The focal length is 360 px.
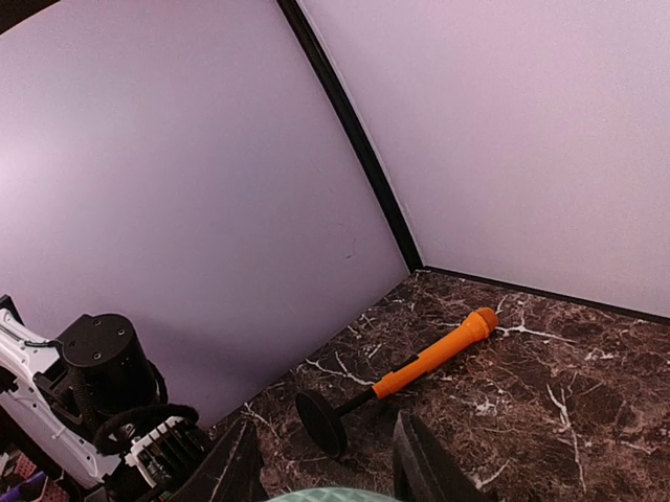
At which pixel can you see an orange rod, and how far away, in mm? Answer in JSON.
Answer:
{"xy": [429, 356], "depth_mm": 521}

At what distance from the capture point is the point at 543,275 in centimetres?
56.7

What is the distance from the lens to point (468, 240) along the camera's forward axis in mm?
700

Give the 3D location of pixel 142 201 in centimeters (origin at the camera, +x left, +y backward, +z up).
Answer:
(34.4, -61.4, 9.6)

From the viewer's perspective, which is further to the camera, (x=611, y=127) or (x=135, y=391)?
(x=611, y=127)

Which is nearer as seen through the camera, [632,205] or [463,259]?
[632,205]

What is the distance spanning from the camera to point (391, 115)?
2.247 ft

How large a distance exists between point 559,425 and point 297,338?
57.0 centimetres

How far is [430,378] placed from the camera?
532 mm

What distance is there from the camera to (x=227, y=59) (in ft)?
2.141

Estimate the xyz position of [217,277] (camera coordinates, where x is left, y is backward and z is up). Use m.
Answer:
(0.216, -0.697, -0.051)

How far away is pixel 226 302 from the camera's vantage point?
0.710 meters

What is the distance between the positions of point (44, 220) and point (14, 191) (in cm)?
8.7

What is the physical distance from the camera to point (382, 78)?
0.638 m

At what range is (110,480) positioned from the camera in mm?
386

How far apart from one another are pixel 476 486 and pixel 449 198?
521 mm

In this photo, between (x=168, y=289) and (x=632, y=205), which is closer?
(x=632, y=205)

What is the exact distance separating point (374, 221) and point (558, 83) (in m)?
0.546
